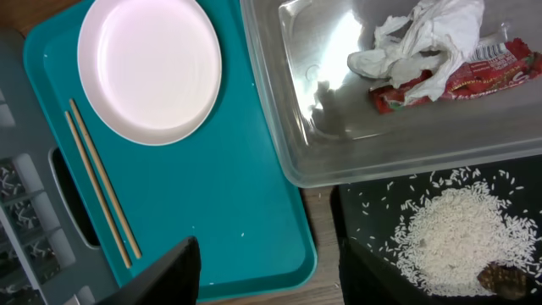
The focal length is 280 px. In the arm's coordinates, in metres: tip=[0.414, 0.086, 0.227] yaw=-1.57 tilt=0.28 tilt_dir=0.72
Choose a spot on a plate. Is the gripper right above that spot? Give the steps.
Plate: at (149, 59)
Spot straight below the gripper: (306, 139)
Offset right in the image ≈ -0.191 m
Offset up in the image ≈ 0.089 m
Image right, in the arm's axes = (cos(yaw), sin(yaw)) = (cos(-1.57), sin(-1.57)) = (0.001, -1.000)
Image up, in the arm's axes = (-sin(yaw), cos(yaw)) = (1.000, 0.001)
Move = offset right × image right + offset up × image up = -0.191 × (0.001, -1.000) + 0.089 × (1.000, 0.001) = (0.089, 0.191) m
New position = tip + move = (0.414, 0.086) + (0.089, 0.191) = (0.503, 0.277) m
Distance to move = √(0.089² + 0.191²) = 0.211 m
Lined up (within 0.02 m)? 0.211 ≥ 0.02, so no
